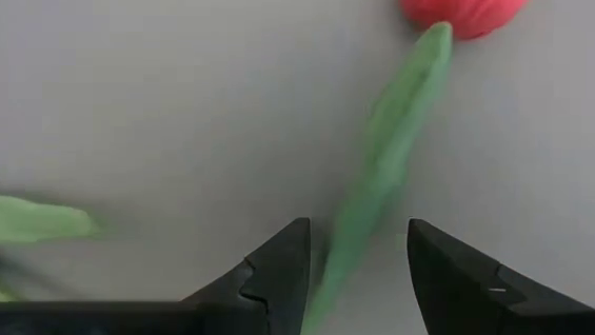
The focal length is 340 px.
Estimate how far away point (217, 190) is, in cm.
10.1
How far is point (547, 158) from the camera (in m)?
0.10
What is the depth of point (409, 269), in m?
0.10
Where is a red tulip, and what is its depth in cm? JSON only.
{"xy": [468, 2], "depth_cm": 7.4}
